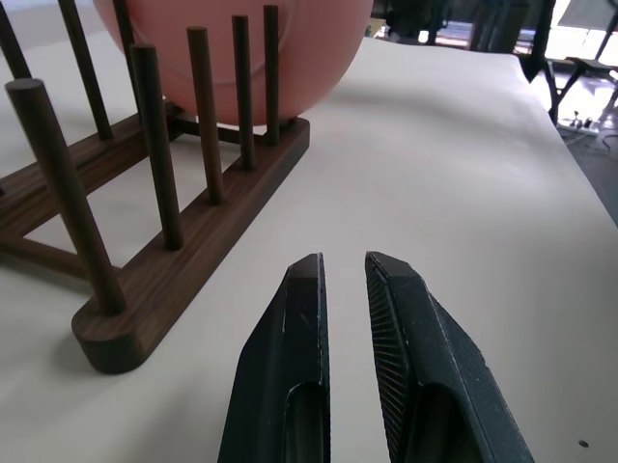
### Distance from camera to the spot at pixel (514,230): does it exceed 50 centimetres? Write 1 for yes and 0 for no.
0

